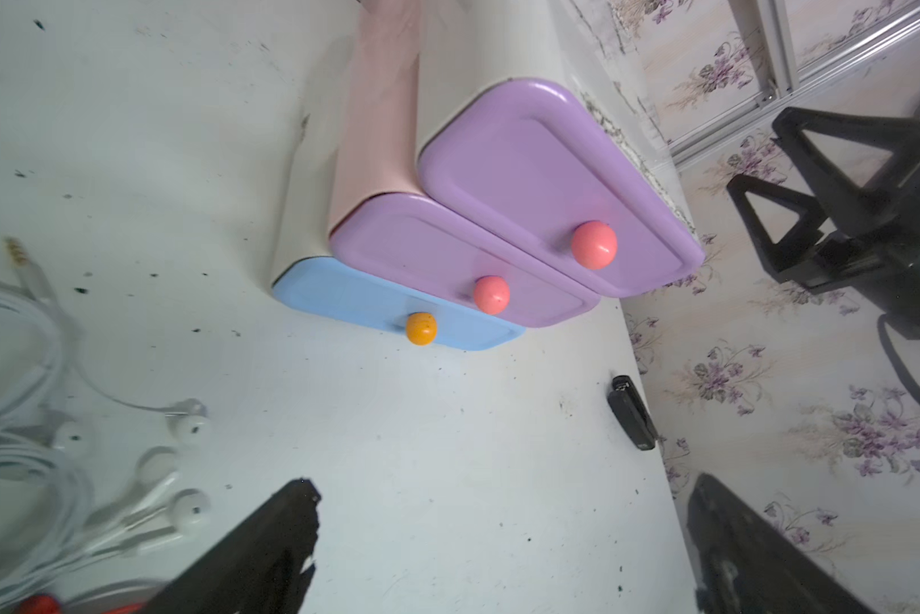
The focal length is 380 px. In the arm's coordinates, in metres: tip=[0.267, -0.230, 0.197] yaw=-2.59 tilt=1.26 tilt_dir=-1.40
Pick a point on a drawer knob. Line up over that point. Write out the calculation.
Drawer knob: at (595, 238)
Where the gripper would land: (226, 530)
Error right in the picture: about 0.061 m
Error up in the picture: about 0.112 m
Picture right, in the arm's axes = (cos(yaw), sin(yaw)) = (cos(-2.59), sin(-2.59)) = (-0.852, -0.524)
Picture up, in the arm's axes = (-sin(yaw), cos(yaw)) = (0.524, -0.852)
Move = error right * picture right + error up * picture up = 0.061 * (-0.852, -0.524) + 0.112 * (0.524, -0.852) = (0.007, -0.127) m
New position = tip + move = (0.267, -0.230) + (0.007, -0.127) = (0.274, -0.357) m
Length of the move = sqrt(0.007^2 + (-0.127)^2) = 0.127 m
Lined up before moving (within 0.02 m)? 0.127 >= 0.02, so no
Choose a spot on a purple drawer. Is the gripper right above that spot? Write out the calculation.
Purple drawer: at (402, 238)
Where the gripper would land: (226, 530)
Error right in the picture: about -0.001 m
Error up in the picture: about 0.115 m
Picture right, in the arm's axes = (cos(yaw), sin(yaw)) = (cos(-2.59), sin(-2.59)) = (-0.852, -0.524)
Picture up, in the arm's axes = (-sin(yaw), cos(yaw)) = (0.524, -0.852)
Move = error right * picture right + error up * picture up = -0.001 * (-0.852, -0.524) + 0.115 * (0.524, -0.852) = (0.061, -0.097) m
New position = tip + move = (0.267, -0.230) + (0.061, -0.097) = (0.328, -0.327) m
Length of the move = sqrt(0.061^2 + (-0.097)^2) = 0.115 m
Lined up (within 0.02 m)? 0.115 >= 0.02, so no
